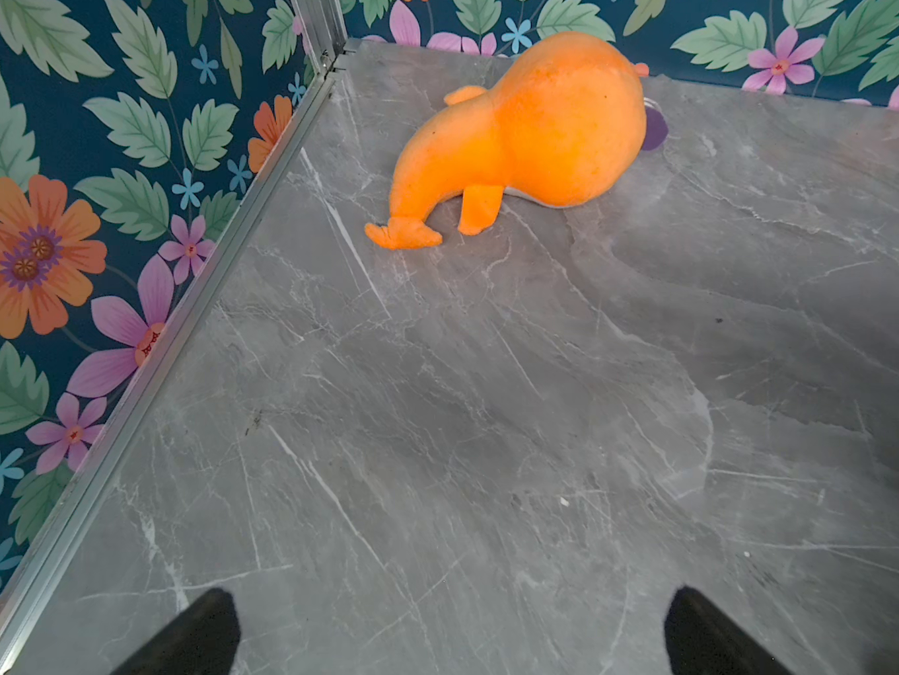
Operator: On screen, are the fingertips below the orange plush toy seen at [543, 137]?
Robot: Yes.
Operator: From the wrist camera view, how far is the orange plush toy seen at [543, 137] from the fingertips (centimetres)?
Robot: 29.8 cm.
